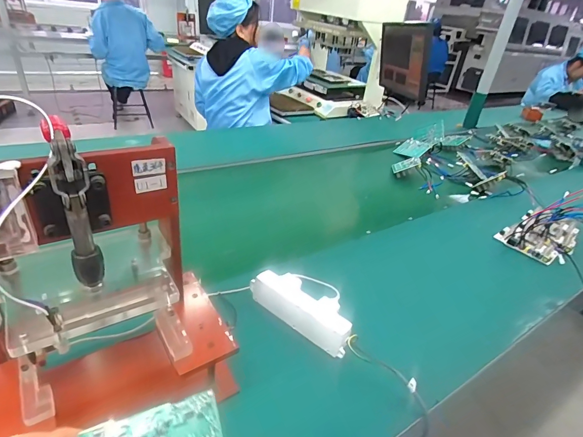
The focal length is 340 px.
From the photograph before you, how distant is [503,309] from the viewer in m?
0.991

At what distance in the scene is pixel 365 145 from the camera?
150.1 centimetres

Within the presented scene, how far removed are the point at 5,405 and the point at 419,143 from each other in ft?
4.296

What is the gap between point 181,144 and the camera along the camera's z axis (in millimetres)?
1796

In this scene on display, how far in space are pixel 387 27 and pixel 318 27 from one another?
1.563ft

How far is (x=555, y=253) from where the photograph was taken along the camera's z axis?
0.813 meters

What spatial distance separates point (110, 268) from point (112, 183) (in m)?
0.117

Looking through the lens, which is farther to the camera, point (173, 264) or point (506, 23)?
point (506, 23)

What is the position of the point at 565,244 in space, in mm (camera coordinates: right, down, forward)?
(681, 64, 852)

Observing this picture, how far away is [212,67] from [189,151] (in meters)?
0.439

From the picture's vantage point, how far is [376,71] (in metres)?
1.782

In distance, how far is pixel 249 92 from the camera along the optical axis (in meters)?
1.587

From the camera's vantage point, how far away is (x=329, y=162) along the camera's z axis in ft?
5.200

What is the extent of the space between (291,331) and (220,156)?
4.542ft

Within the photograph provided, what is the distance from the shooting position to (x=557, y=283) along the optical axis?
783 mm

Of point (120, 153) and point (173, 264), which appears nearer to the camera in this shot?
point (120, 153)

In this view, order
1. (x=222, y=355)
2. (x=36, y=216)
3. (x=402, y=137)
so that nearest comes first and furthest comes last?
(x=36, y=216) → (x=222, y=355) → (x=402, y=137)

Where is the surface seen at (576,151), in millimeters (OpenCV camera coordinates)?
(1172, -275, 1411)

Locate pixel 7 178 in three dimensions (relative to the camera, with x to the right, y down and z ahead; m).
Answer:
(-0.215, -0.030, 0.259)

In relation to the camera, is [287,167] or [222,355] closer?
[222,355]

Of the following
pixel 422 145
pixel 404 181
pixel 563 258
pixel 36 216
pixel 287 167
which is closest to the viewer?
pixel 36 216

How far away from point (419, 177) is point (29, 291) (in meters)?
1.032

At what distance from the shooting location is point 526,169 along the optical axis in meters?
1.434
